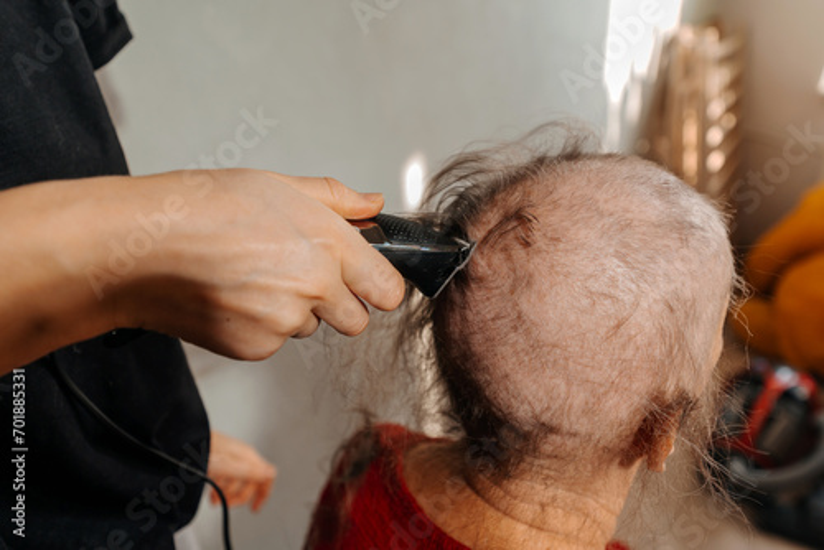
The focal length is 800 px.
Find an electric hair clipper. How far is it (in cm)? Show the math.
Location: (397, 247)
Edges: (104, 336), (473, 244)
Apparent size = sqrt((473 - 104)**2 + (336 - 244)**2) = 380 px
True size ~ 17.5 cm
Distance from the camera = focal length * true size / apparent size = 800 * 17.5 / 380 = 36.8 cm
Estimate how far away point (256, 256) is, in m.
0.32
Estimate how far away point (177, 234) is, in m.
0.31
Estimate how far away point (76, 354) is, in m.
0.44
